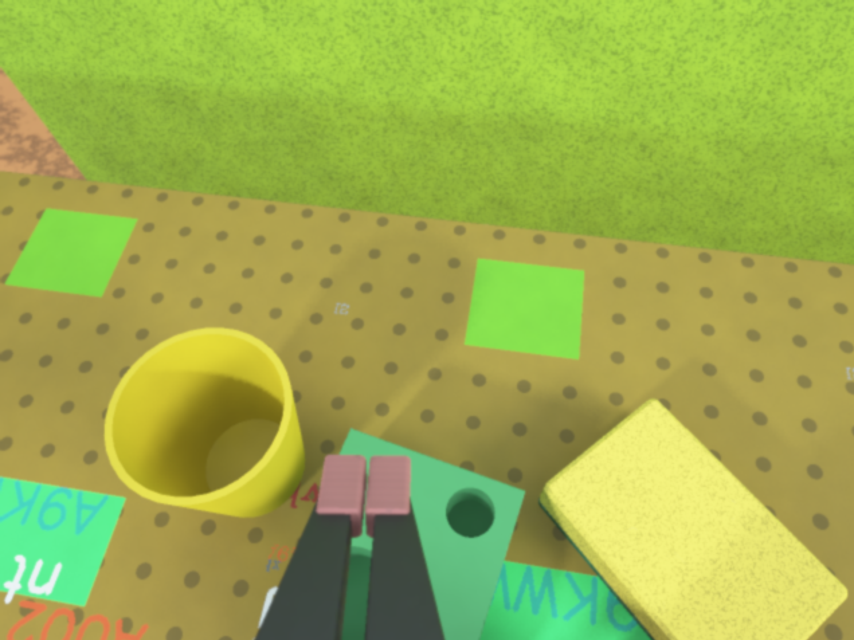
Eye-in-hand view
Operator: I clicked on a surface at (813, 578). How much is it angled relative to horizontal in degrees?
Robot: 0 deg.
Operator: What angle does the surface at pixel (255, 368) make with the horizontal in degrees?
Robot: 82 deg.
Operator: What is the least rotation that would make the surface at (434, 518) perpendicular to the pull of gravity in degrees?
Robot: 0 deg.
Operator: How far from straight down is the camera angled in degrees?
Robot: 28 deg.
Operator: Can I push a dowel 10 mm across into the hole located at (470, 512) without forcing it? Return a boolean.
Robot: True
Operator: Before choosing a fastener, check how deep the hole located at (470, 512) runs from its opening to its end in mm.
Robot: 23 mm.
